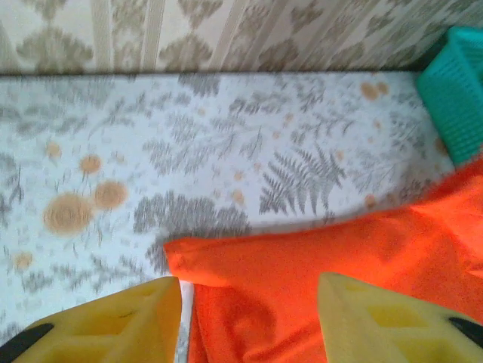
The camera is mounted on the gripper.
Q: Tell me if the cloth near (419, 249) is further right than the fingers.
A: yep
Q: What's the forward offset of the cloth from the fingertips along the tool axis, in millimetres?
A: around 256 mm
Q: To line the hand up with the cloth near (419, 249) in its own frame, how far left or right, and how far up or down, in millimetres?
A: 243 mm to the right, 191 mm down
